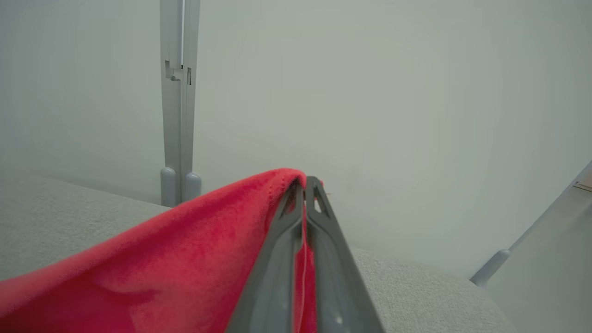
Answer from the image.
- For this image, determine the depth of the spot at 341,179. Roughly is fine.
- 0.60 metres.
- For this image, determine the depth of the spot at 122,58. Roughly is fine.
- 0.48 metres.
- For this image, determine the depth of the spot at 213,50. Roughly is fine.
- 0.47 metres.
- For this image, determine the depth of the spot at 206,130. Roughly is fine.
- 0.55 metres.
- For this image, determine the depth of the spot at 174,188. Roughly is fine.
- 0.63 metres.
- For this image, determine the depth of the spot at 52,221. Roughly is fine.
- 0.25 metres.
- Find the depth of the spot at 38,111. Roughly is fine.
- 0.55 metres.
